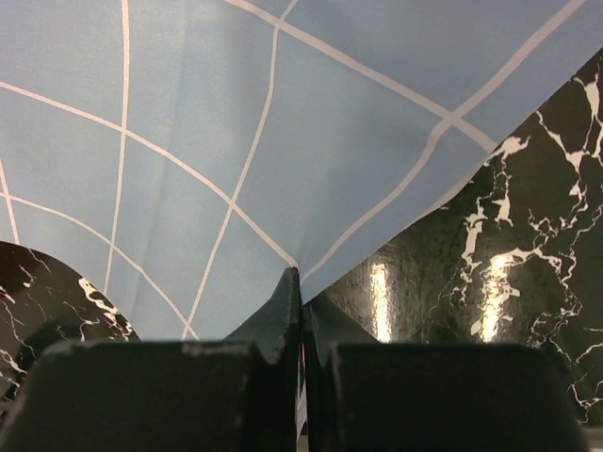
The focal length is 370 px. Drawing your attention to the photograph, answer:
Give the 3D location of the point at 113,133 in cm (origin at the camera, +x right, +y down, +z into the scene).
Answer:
(-11.3, -5.7, 21.5)

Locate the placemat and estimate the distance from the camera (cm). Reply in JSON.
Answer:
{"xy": [236, 141], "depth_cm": 20.3}

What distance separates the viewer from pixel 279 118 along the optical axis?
191mm

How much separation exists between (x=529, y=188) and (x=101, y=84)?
241mm

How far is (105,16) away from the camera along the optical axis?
177mm

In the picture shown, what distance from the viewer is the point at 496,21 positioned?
15.0 cm

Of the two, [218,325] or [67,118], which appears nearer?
[67,118]

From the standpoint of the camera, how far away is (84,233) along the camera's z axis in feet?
0.873

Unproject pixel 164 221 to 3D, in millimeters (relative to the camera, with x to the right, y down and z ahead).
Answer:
(-93, -6, 243)

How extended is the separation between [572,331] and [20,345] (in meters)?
0.492

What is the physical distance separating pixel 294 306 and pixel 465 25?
138 millimetres

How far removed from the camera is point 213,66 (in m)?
0.182

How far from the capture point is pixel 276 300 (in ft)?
0.357

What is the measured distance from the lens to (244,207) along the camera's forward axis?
0.735 feet

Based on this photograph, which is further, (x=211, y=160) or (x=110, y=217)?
(x=110, y=217)

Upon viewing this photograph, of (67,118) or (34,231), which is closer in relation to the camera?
(67,118)

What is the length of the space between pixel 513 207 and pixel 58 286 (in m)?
0.341

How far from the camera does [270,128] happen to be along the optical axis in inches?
7.68
